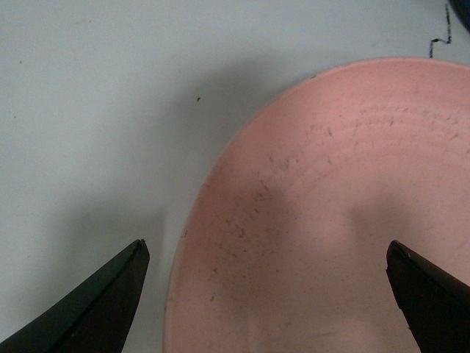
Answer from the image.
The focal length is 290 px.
1. Tell me the up/down offset of the pink plate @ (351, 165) relative to the end effector's line of sight in the wrist image. Tell me briefly.
Approximately 0.4 cm up.
2. Before grasping the pink plate, does the gripper need to go left? Return a boolean.
false
3. What depth does the camera see the pink plate at? Tell me briefly.
Estimated at 14.5 cm.
